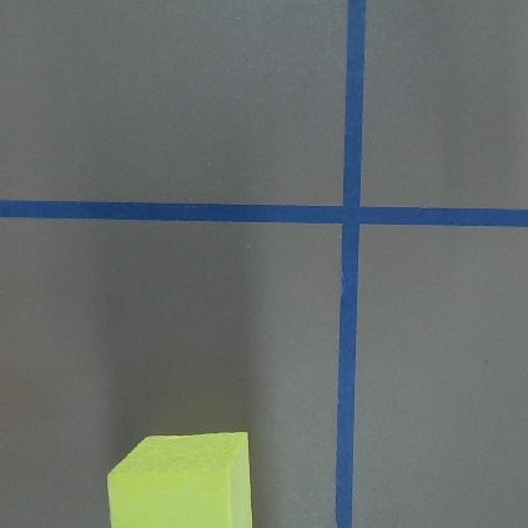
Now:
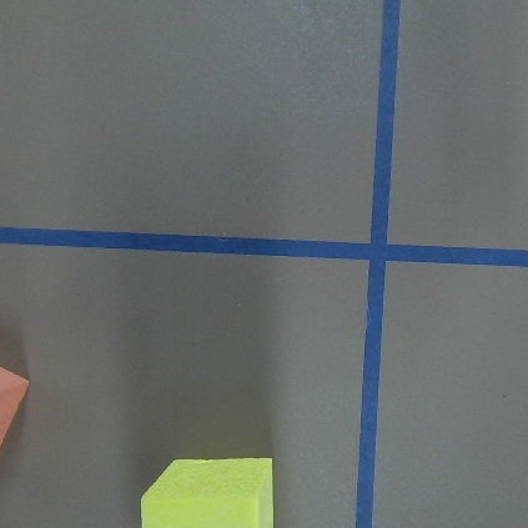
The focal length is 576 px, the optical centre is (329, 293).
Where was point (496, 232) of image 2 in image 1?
[473, 192]
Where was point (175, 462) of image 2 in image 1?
[147, 439]
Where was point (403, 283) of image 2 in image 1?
[379, 248]
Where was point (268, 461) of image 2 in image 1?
[243, 434]
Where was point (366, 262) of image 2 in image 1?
[339, 226]
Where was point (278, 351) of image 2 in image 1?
[251, 321]
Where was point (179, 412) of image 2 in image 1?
[150, 387]
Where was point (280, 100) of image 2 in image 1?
[244, 58]
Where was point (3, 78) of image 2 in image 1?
out of view
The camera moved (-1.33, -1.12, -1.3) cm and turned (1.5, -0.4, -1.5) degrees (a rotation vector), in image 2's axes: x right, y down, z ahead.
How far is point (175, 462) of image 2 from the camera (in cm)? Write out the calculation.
Same point in image 1: (147, 439)
Lens distortion: small
With the camera's turn undone = (147, 439) rotated by (-1.5, 0.4, 1.5) degrees = (146, 450)
Parallax in x = 146 - 175 = -29 px
Pixels from centre = 146 - 329 = -183 px
Depth = (focal length × move right - pixels from centre × move ahead) / parallax = (576 × (-1.33) - (-183) × (-1.3)) / (-29) = (-766.08 - 237.9) / (-29) = -1003.98 / (-29) = 34.6 cm
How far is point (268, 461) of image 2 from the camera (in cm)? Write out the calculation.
Same point in image 1: (243, 434)
Lens distortion: small
With the camera's turn undone = (243, 434) rotated by (-1.5, 0.4, 1.5) degrees = (243, 448)
Parallax in x = 243 - 268 = -25 px
Pixels from centre = 243 - 329 = -86 px
Depth = (focal length × move right - pixels from centre × move ahead) / parallax = (576 × (-1.33) - (-86) × (-1.3)) / (-25) = (-766.08 - 111.8) / (-25) = -877.88 / (-25) = 35.1 cm
